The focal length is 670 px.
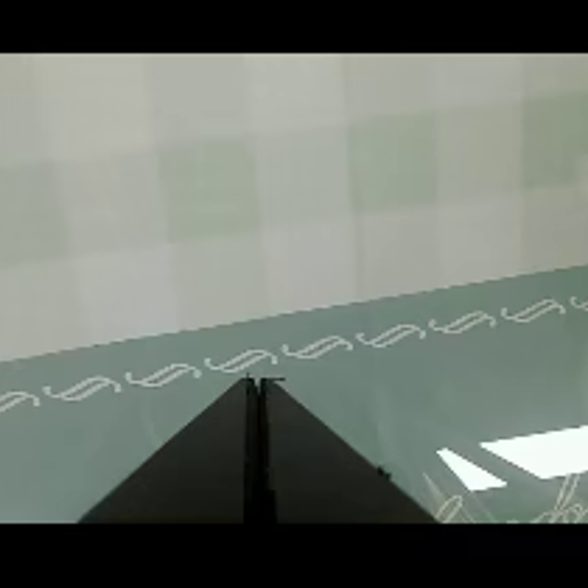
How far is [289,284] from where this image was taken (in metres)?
0.30

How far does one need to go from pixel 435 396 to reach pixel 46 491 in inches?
7.33

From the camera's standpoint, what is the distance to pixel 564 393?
34.3cm

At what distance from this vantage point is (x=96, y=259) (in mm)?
276

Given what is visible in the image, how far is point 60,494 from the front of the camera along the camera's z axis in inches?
11.78

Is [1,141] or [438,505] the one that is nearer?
[1,141]

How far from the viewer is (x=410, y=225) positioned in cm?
30.2

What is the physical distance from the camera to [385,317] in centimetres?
31.1

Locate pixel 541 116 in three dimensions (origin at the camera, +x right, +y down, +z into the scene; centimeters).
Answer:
(10.9, -7.8, 30.0)

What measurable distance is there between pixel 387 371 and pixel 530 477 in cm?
10.3

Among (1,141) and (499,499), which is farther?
(499,499)

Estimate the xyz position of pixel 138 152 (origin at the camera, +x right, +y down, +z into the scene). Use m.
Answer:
(-0.062, -0.057, 0.268)

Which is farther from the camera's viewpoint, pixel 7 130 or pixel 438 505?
pixel 438 505

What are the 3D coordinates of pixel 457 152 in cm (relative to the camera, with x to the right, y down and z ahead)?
(7.1, -6.2, 29.7)

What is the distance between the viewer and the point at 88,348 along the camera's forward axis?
0.936 ft

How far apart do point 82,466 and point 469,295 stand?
7.61 inches

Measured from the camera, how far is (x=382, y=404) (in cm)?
32.2

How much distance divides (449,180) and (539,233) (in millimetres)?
53

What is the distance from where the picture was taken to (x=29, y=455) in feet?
0.96

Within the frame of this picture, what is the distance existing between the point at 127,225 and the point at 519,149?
0.17 metres

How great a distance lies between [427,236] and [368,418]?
91 millimetres
